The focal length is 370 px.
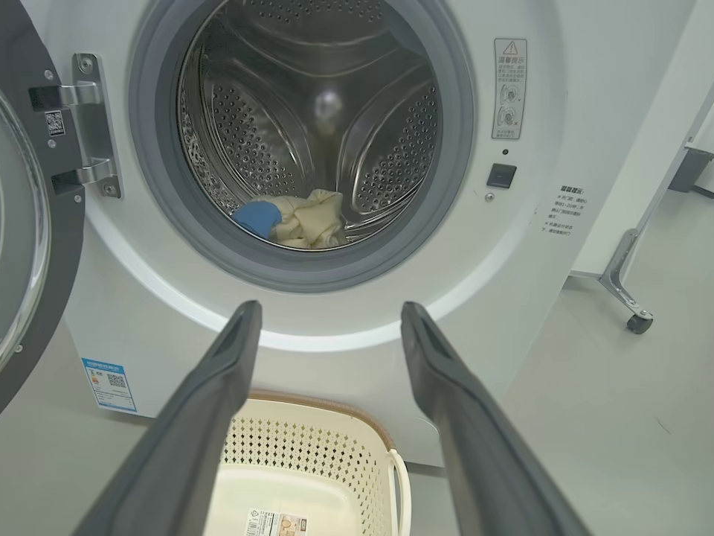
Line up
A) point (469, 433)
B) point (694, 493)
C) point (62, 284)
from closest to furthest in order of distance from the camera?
point (469, 433) → point (62, 284) → point (694, 493)

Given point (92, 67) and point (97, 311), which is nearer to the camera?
point (92, 67)

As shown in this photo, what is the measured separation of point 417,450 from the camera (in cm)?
56.8

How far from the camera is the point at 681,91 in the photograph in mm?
877

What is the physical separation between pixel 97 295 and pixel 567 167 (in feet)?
1.722

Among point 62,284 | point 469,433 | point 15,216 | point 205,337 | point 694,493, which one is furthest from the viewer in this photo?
point 694,493

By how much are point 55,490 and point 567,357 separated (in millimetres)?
1005

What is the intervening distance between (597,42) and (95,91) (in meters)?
0.424

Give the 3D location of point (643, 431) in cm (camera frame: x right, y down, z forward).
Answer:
(56.3, 32.1, 74.2)

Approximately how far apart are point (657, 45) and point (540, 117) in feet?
0.306

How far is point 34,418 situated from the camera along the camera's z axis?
21.15 inches

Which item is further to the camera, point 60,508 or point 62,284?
point 60,508

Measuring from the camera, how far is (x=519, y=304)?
413 millimetres

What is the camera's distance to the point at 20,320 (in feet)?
0.727

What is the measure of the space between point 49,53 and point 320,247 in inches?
13.88

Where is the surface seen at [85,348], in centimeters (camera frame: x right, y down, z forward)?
(-37.0, 11.1, 47.3)

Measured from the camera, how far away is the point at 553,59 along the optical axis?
294 mm

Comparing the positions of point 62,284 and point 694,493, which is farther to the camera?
point 694,493

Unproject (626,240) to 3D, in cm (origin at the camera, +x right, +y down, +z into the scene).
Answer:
(77.5, -8.1, 108.6)

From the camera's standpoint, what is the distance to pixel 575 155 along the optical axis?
12.89 inches

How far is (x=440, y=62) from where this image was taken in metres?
0.301

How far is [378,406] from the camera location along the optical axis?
51.5 centimetres

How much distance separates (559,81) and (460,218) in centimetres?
14.3
